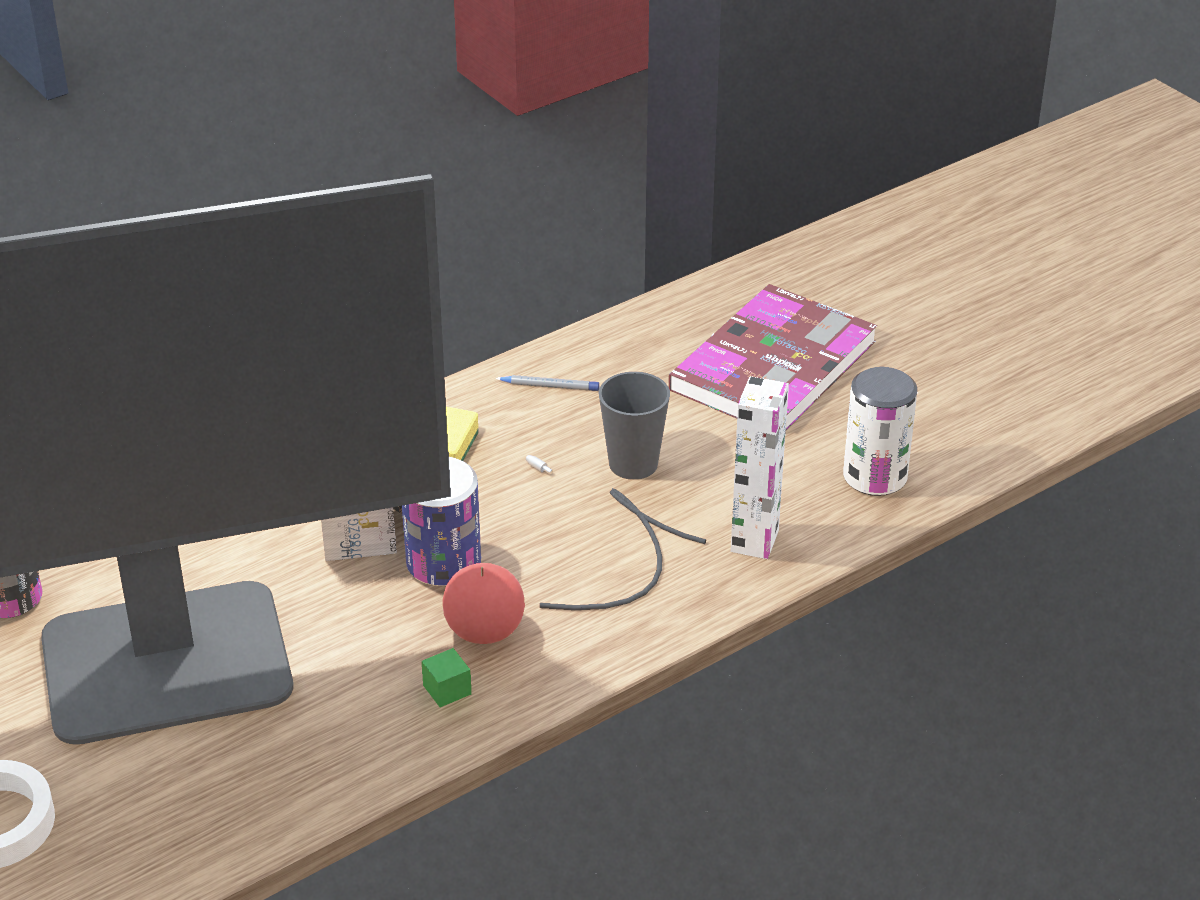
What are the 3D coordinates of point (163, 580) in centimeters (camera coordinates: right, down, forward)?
(-39.9, 11.9, 201.8)

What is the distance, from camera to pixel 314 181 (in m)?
4.28

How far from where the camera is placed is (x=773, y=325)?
96.55 inches

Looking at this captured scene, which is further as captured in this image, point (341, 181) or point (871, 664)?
point (341, 181)

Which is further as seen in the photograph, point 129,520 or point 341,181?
point 341,181

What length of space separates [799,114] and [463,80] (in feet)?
5.08

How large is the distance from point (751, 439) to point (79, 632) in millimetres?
662

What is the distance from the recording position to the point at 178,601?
203.8 cm

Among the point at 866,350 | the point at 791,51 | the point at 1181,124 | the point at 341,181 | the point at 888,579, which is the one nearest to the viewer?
the point at 866,350

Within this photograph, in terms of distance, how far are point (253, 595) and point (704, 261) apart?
4.214 feet

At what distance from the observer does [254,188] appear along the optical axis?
4265 millimetres

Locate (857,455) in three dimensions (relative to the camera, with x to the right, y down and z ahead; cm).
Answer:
(26.1, 0.6, 223.5)

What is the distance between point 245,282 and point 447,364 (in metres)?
2.00

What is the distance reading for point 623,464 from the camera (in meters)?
2.27

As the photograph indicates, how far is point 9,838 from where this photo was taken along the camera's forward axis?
1877 mm

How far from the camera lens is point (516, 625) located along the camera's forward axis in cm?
207.5

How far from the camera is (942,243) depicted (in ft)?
8.59
